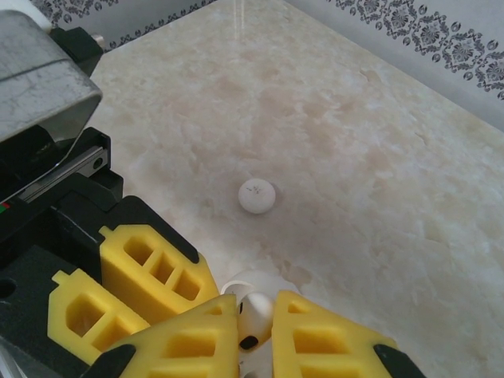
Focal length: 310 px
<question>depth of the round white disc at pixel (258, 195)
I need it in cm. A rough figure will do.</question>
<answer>41 centimetres or so.</answer>
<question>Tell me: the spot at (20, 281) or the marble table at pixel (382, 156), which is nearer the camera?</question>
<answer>It looks like the spot at (20, 281) is nearer.</answer>
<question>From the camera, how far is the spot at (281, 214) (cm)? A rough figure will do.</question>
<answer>Around 42 centimetres.</answer>
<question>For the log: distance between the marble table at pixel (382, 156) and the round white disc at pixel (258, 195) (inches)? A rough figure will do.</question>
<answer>The distance is about 8 inches.</answer>
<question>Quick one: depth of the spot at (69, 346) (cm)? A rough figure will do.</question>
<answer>It's about 9 centimetres away.</answer>
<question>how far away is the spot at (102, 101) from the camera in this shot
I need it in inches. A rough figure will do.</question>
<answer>The camera is 20 inches from the spot at (102, 101).</answer>
